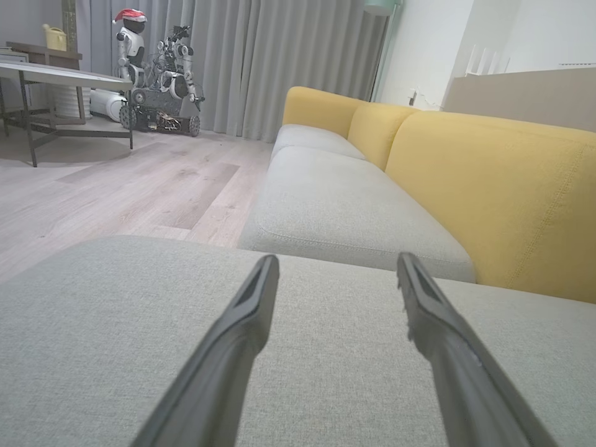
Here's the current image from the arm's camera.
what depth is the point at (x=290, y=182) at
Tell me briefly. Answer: The distance between the lens and the point at (x=290, y=182) is 0.932 meters.
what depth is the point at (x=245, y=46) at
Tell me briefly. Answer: The distance between the lens and the point at (x=245, y=46) is 3.392 meters.
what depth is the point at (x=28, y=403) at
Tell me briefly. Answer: The distance between the lens and the point at (x=28, y=403) is 0.223 meters.
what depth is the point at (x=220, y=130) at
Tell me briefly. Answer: The distance between the lens and the point at (x=220, y=130) is 3.698 meters.
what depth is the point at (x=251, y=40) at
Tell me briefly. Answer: The distance between the lens and the point at (x=251, y=40) is 3.371 meters.
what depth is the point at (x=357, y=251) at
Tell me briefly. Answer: The distance between the lens and the point at (x=357, y=251) is 0.649 meters.
